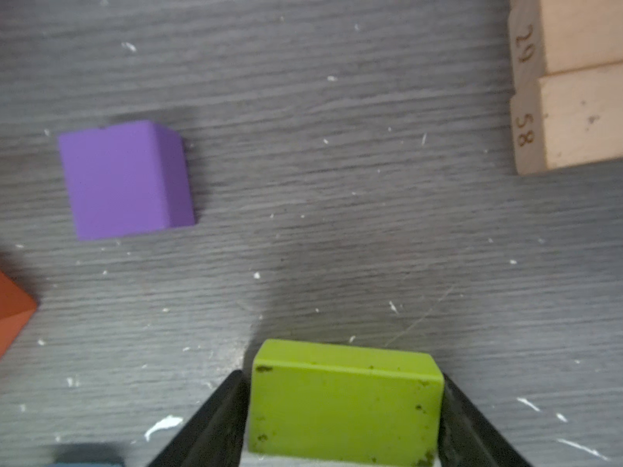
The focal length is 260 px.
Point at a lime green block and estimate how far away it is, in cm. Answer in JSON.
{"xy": [343, 402], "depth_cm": 7.7}
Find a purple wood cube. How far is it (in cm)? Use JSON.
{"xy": [125, 162], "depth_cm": 7.6}
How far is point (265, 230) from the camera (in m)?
0.092
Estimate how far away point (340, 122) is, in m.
0.089
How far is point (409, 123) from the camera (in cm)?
8.8
